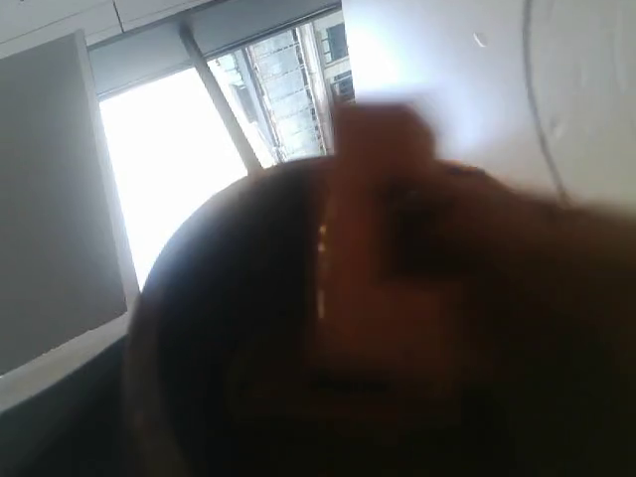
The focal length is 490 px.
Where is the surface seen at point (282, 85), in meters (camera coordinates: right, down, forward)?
(-0.171, -0.651, 2.439)

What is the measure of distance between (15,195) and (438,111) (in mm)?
1160

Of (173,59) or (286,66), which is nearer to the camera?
(173,59)

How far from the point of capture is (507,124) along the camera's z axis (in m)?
0.386

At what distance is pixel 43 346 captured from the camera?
1047 mm

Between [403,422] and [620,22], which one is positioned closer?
[403,422]

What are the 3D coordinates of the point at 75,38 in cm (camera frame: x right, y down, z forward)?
(-77.6, -57.2, 158.4)

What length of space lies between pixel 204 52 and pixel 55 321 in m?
1.262

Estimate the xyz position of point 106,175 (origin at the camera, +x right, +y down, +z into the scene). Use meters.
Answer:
(-0.551, -0.108, 1.289)

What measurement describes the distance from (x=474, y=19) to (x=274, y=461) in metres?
0.374

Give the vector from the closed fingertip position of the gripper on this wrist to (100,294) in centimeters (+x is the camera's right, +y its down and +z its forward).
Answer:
(-49.0, 14.4, 99.4)

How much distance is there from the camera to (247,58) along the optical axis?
230.1 centimetres

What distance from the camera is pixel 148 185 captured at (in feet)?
6.643

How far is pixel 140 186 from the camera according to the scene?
6.606 ft

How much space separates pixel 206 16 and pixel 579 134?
183.3 centimetres

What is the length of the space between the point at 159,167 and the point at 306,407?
207.6 cm

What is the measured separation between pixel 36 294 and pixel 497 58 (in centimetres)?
110.4

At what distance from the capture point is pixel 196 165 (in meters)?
2.081

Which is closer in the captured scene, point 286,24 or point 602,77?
point 602,77

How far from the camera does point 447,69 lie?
434mm

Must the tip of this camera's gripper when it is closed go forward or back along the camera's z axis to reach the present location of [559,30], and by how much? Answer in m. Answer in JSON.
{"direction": "forward", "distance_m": 0.173}

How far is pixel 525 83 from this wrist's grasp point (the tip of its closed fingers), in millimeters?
295

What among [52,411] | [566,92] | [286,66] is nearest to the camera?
[52,411]

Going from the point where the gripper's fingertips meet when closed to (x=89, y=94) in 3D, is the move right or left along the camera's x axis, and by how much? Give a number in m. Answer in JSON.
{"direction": "left", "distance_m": 0.671}

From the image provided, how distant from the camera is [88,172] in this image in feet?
4.245

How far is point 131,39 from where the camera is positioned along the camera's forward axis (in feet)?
6.008

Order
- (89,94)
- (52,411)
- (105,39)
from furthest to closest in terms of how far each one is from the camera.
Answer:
(105,39)
(89,94)
(52,411)
